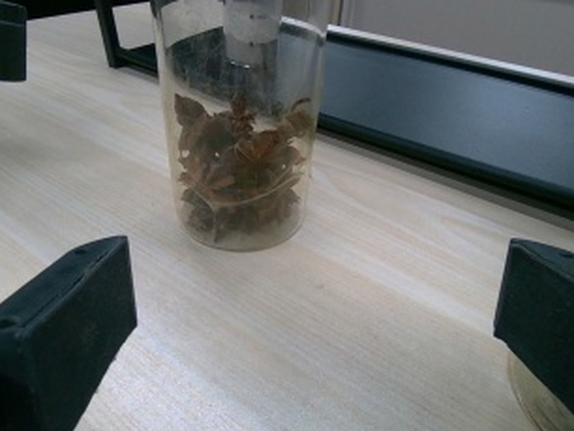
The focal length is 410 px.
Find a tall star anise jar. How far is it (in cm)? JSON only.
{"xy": [239, 45], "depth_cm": 13.7}
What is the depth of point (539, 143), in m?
0.27
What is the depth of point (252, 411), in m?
0.13
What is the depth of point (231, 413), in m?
0.13
